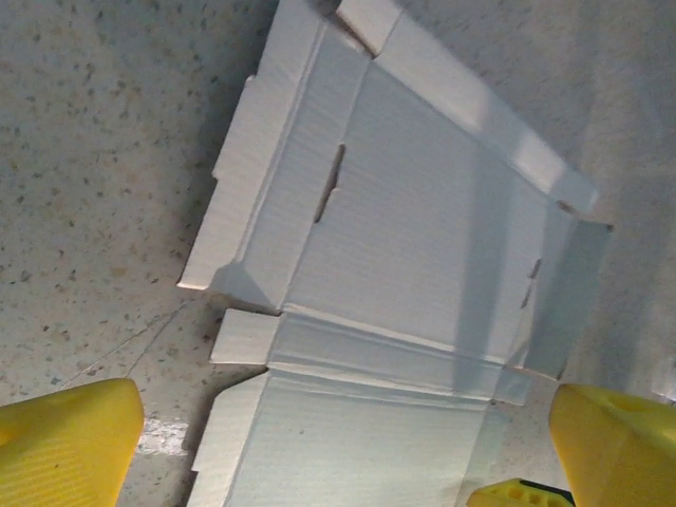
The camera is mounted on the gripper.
**Camera distance of the point at (428, 229)? Answer in a sentence.**
It's 9.4 inches away.

**Okay, the point at (319, 194) versus the point at (56, 365): which one's closer to the camera? Answer in a sentence.**
The point at (56, 365) is closer to the camera.

**Distance of the point at (319, 194) relative to the point at (332, 400)? Tell me briefly.**
About 4.3 inches apart.

**For this image, is the point at (371, 242) less than 17 inches away from the camera?**
Yes.

**I'd like the distance from the camera to the point at (41, 278). Tell me briefly.**
Somewhere near 5.5 inches.

